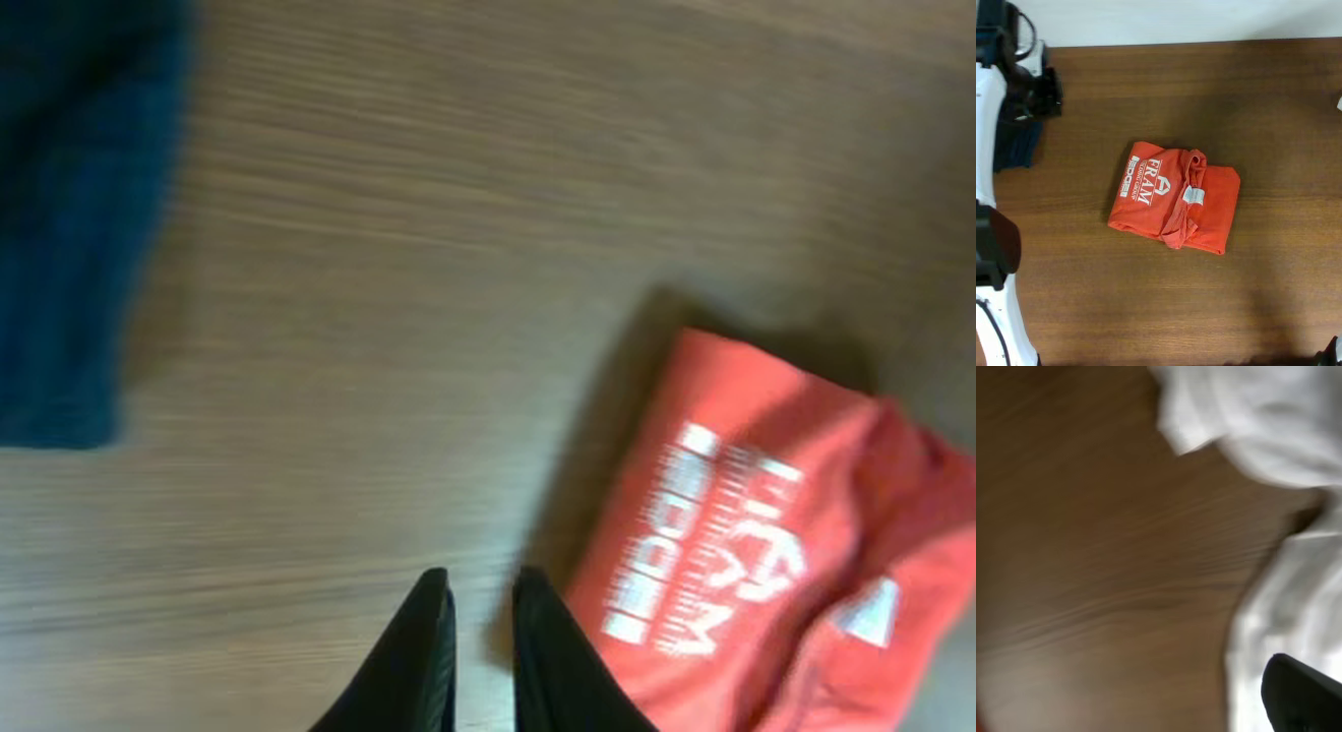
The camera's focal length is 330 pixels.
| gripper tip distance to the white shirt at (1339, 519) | 18 cm |
